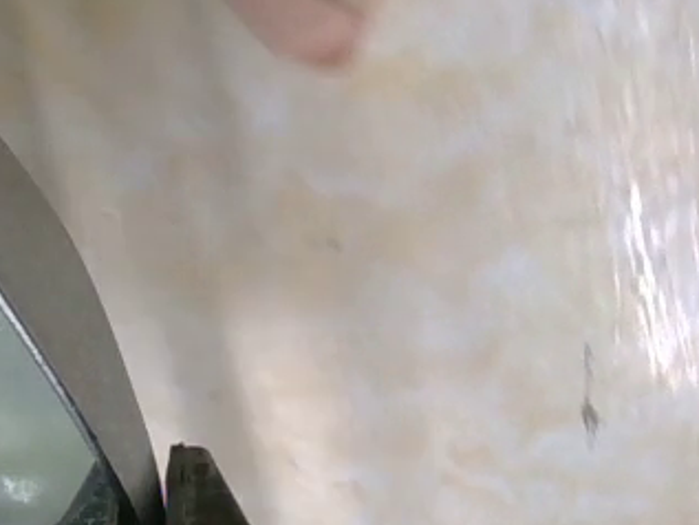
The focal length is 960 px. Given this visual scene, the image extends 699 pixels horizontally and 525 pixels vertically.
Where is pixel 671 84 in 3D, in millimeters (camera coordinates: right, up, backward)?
(70, 39, -229)

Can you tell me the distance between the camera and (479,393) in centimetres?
24.4

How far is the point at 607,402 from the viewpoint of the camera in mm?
243

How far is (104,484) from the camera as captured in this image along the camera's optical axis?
0.115m

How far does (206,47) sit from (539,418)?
0.400 feet

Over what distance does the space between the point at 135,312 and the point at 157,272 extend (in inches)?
0.49

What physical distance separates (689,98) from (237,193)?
0.104 m

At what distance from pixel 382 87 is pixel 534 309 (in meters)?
0.065

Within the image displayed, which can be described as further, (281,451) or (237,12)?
(281,451)

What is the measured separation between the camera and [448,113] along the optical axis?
0.232 m

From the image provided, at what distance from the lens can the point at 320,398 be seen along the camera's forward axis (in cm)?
24.6

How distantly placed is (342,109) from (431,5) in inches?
1.18

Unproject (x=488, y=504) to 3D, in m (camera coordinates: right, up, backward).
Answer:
(0.035, -0.062, -0.250)

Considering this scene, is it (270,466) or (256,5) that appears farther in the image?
(270,466)

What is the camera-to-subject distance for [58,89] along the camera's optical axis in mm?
234

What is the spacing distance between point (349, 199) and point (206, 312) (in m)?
0.046

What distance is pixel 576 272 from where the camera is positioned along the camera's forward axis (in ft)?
0.779

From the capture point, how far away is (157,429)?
0.250 meters

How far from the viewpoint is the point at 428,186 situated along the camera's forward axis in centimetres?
23.5

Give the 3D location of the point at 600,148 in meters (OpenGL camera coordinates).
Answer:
(0.056, 0.025, -0.232)
